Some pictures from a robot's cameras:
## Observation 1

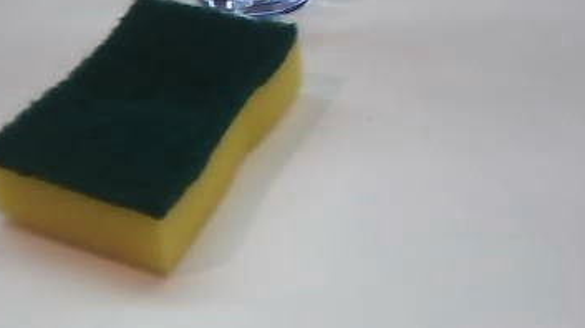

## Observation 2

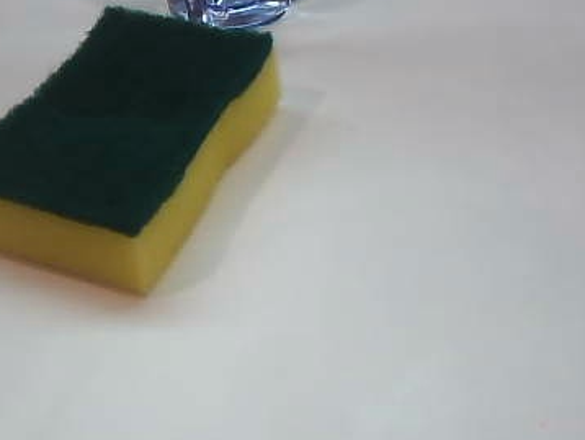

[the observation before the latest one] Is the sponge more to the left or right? Left.
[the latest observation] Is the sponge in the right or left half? Left.
